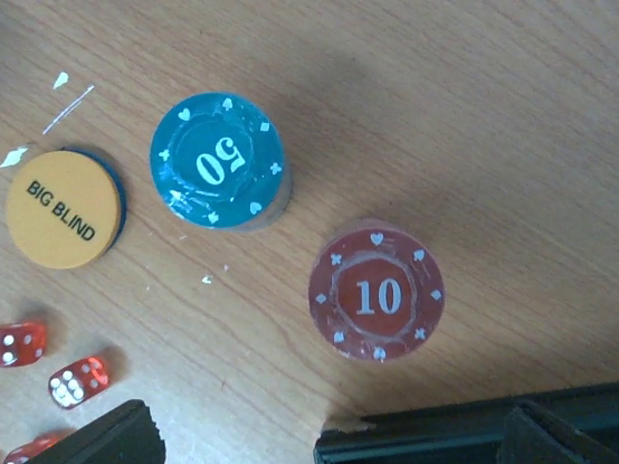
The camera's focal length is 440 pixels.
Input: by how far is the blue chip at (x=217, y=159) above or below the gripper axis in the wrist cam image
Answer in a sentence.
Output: In the end effector frame, the vertical misalignment between the approach axis and the blue chip at (x=217, y=159) is 2 inches up.
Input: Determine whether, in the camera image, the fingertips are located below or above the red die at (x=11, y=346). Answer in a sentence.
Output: The fingertips appear below the red die at (x=11, y=346) in the camera image.
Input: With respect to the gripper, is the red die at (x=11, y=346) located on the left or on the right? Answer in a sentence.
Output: Relative to the gripper, the red die at (x=11, y=346) is on the left.
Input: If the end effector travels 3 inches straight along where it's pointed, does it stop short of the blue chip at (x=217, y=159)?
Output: Nope.
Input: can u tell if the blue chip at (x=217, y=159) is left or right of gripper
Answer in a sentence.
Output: In this image, the blue chip at (x=217, y=159) sits on the gripper's left.
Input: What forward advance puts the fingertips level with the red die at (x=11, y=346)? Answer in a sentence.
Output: Depth-wise, along the approach, the red die at (x=11, y=346) lies in front of the fingers by 3 inches.
